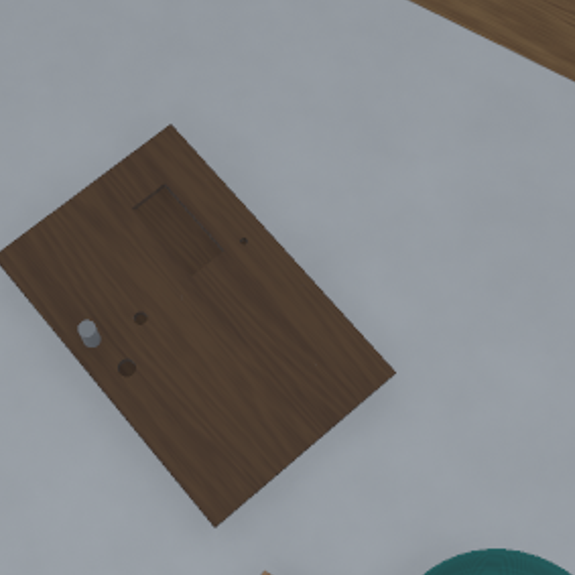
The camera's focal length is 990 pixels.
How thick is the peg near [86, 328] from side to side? 1 centimeter.
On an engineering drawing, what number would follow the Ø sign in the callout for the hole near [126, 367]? 1 centimeter.
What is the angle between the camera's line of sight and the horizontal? 72 degrees.
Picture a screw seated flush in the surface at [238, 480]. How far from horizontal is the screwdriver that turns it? 90 degrees.
